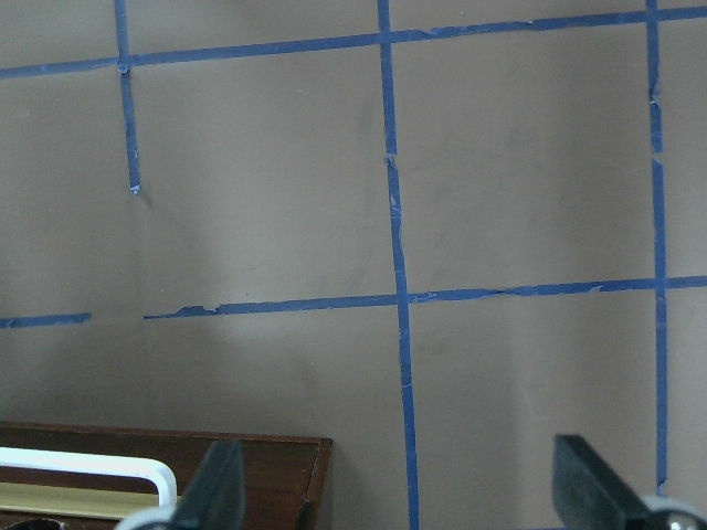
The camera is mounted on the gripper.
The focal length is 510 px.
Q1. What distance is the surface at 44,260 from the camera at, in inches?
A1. roughly 19.5 in

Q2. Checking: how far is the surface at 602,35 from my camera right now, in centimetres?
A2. roughly 45.2 cm

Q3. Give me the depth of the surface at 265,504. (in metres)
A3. roughly 0.379 m

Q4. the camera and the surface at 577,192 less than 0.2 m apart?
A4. no

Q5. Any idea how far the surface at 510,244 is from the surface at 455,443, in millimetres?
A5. roughly 198 mm

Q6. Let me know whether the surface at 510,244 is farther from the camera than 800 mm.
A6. no

